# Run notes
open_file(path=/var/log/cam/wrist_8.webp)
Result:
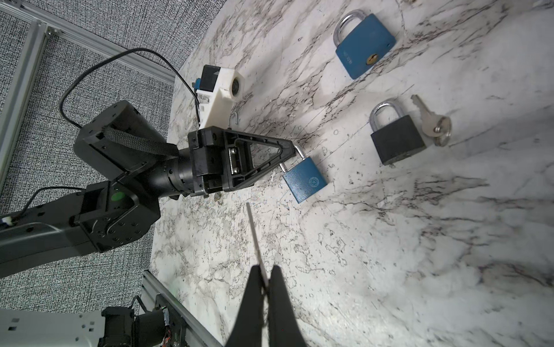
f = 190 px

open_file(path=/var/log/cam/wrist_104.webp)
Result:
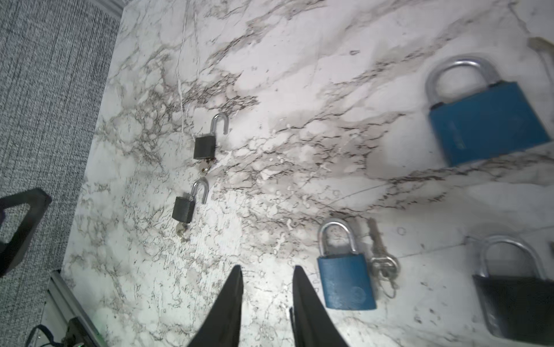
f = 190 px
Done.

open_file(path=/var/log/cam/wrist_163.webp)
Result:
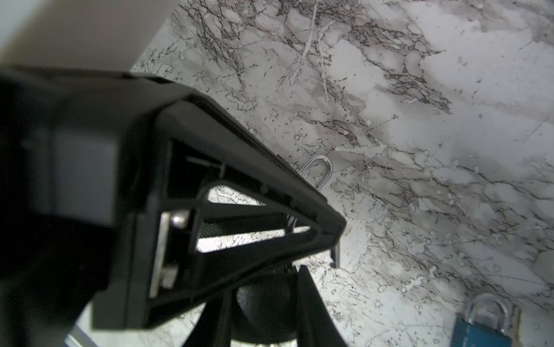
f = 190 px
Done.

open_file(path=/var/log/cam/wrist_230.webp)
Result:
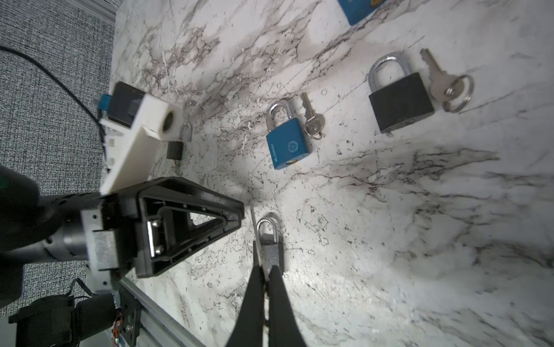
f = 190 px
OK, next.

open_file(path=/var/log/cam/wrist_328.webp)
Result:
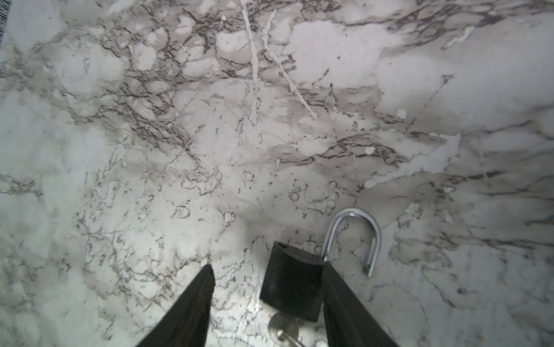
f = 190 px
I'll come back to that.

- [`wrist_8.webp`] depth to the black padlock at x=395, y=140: 16 cm
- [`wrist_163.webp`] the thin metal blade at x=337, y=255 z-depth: 18 cm
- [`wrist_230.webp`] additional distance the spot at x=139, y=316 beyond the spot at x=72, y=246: 21 cm
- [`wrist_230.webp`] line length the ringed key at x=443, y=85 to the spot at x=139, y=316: 52 cm
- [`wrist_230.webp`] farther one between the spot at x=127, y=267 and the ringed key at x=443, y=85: the spot at x=127, y=267
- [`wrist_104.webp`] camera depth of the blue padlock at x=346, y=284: 15 cm
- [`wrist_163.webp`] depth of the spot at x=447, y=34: 19 cm
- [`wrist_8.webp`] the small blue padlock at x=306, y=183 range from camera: 21 cm
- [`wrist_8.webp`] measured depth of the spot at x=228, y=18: 49 cm
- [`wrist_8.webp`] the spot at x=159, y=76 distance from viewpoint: 83 cm
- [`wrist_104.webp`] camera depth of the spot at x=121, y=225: 37 cm
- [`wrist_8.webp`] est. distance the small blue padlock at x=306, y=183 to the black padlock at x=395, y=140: 9 cm
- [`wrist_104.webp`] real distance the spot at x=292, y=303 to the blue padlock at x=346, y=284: 6 cm
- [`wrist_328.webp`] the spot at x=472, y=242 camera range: 9 cm
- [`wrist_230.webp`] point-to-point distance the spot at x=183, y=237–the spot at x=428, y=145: 21 cm
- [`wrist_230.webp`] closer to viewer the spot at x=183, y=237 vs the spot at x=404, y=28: the spot at x=404, y=28
